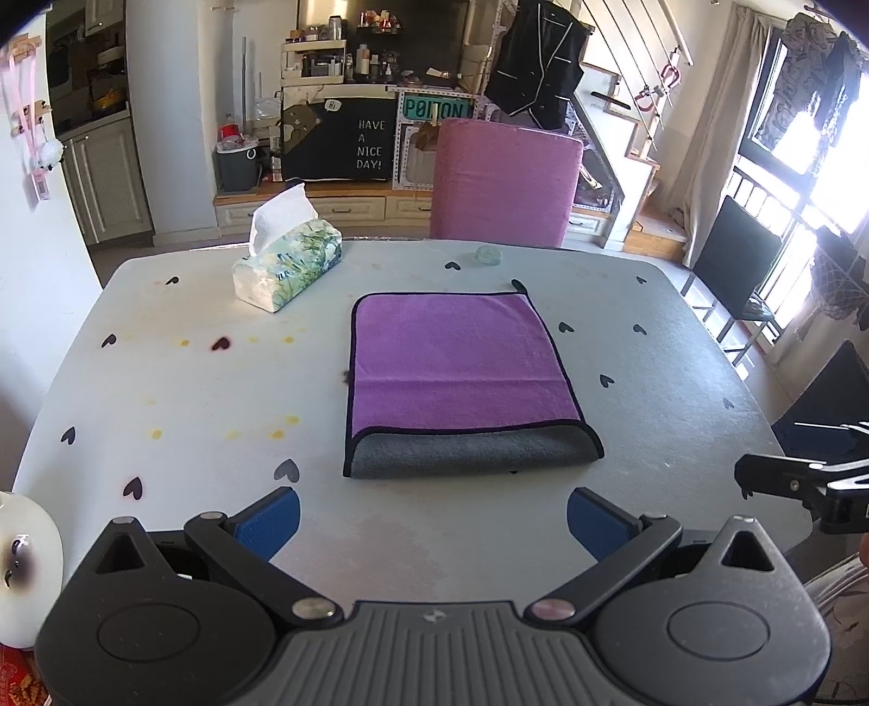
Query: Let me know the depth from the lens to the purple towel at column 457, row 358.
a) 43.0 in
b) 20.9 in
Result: b) 20.9 in
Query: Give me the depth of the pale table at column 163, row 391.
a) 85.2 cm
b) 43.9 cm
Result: b) 43.9 cm
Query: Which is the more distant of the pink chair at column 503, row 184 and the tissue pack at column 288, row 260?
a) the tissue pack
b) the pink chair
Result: b) the pink chair
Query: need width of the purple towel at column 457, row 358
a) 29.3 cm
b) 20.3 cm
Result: a) 29.3 cm
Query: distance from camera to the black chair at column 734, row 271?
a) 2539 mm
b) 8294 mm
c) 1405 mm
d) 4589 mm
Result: c) 1405 mm
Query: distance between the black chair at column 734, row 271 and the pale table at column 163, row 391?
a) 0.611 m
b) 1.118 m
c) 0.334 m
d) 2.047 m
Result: d) 2.047 m
